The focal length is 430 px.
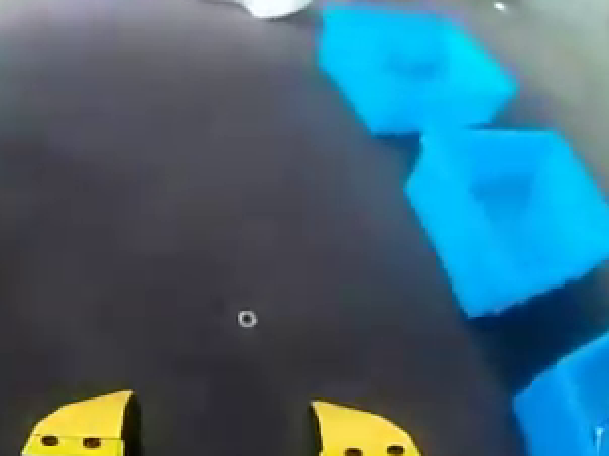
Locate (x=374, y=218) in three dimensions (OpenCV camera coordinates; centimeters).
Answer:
(4.6, -0.6, 28.1)

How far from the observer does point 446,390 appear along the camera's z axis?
223mm

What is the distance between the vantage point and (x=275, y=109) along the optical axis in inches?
12.54

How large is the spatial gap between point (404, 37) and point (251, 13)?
0.525 feet

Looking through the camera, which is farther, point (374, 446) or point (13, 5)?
point (13, 5)

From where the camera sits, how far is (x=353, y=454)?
0.083 m

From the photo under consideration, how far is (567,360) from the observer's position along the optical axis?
0.647 feet

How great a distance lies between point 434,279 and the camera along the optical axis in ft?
0.869

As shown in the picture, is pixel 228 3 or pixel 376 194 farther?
pixel 228 3

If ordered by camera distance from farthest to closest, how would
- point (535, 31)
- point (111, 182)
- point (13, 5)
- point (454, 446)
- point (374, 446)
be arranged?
1. point (535, 31)
2. point (13, 5)
3. point (111, 182)
4. point (454, 446)
5. point (374, 446)

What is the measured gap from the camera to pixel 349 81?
340 mm

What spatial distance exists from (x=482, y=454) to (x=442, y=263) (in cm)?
12.6

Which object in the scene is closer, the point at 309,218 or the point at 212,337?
the point at 212,337

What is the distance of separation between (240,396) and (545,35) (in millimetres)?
599

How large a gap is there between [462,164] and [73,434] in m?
0.293

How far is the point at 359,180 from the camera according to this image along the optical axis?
0.297 meters

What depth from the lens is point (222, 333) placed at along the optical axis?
0.682ft

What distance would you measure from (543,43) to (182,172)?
1.784ft

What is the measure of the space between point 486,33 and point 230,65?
45.2 cm

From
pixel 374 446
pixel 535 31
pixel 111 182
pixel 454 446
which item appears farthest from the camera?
pixel 535 31

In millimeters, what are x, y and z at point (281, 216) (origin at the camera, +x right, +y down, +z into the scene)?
(-14, -7, 260)

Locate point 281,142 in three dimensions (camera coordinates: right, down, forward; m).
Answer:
(-0.016, -0.060, 0.298)

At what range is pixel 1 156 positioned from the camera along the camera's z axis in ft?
0.743
